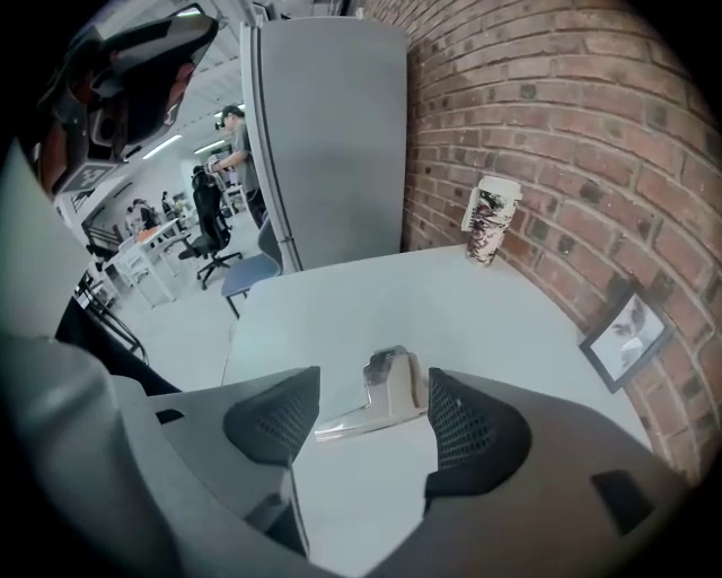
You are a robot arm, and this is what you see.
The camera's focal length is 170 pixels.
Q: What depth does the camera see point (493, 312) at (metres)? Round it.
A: Approx. 0.24 m
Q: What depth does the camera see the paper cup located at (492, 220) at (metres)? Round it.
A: Approx. 0.27 m
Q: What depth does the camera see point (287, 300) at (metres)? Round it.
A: Approx. 0.28 m
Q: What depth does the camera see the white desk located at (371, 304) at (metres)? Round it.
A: Approx. 0.27 m
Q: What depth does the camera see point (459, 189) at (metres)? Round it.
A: Approx. 0.44 m
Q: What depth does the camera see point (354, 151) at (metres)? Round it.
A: Approx. 0.49 m
